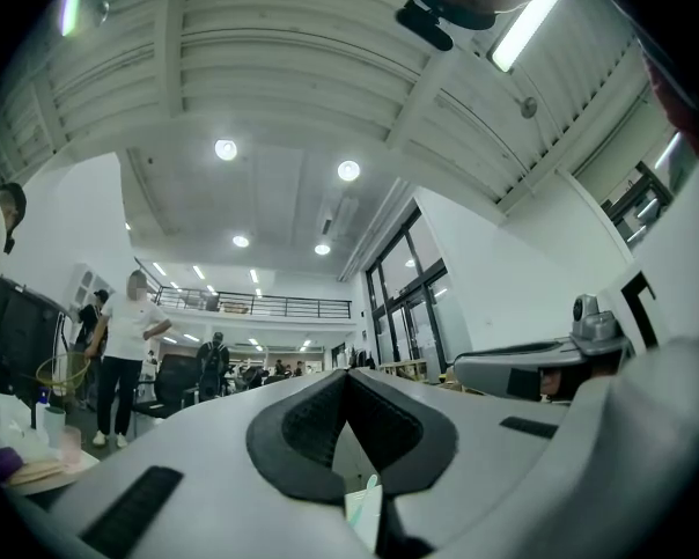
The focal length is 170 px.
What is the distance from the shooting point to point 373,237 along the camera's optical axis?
17.855ft

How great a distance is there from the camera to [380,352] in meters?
5.43

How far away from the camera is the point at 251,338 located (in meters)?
5.80

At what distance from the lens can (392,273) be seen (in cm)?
527.8

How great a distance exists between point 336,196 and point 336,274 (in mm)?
3747

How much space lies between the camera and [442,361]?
3138 mm

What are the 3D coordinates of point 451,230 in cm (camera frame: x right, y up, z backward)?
(189.6, 90.6, -293.1)

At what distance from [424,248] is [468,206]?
2.30 m

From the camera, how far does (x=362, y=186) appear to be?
4.46 metres

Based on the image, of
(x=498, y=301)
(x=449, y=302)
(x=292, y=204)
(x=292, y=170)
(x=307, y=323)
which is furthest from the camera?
(x=307, y=323)

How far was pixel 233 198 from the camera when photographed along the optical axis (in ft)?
13.81

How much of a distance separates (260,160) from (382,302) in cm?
533.8

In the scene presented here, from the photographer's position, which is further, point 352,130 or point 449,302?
point 449,302

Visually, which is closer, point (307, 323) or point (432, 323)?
point (432, 323)

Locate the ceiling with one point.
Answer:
(309, 70)

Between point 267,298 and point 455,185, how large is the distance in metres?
6.15

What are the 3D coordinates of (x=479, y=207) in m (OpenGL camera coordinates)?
(1.584, 0.879, -1.772)

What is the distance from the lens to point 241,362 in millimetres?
5426
